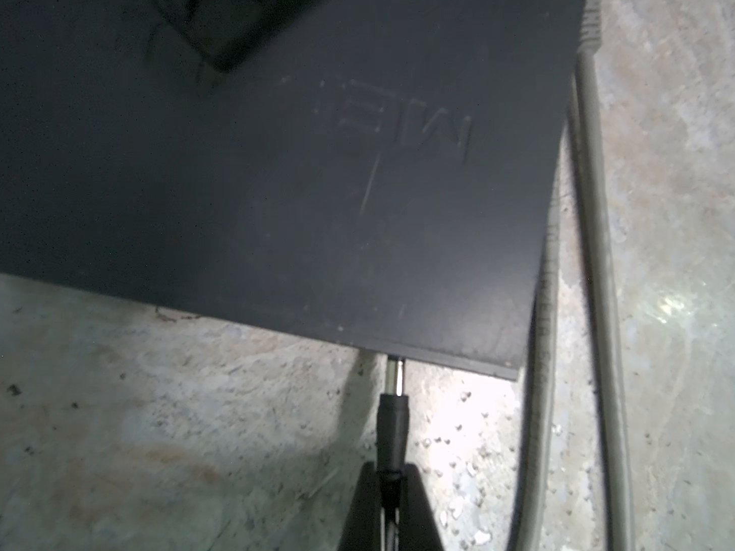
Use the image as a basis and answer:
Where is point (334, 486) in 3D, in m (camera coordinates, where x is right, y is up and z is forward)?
(-0.010, -0.059, 0.101)

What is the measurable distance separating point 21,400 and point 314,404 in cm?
7.6

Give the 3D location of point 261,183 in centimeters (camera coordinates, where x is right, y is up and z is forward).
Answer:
(-2.5, 2.0, 8.3)

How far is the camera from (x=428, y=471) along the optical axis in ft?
0.341

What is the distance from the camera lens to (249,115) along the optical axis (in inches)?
3.30

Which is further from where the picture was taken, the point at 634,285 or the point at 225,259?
the point at 634,285

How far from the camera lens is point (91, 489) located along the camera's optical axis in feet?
0.309

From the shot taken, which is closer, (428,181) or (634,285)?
(428,181)

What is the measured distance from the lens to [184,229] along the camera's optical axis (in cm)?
8.1

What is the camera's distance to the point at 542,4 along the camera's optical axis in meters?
0.092

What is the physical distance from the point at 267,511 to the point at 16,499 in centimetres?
6.4

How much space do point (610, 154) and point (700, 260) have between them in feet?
0.164

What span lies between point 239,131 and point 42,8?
5.0 cm

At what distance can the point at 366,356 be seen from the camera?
4.08 inches

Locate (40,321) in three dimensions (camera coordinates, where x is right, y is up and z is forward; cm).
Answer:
(-8.7, -1.2, 9.5)

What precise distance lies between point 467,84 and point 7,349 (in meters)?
0.137

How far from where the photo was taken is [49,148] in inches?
3.20

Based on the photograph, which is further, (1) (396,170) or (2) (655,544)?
(2) (655,544)

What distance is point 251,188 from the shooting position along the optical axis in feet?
0.273

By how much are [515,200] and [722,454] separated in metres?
0.123

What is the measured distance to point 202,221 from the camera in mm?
82
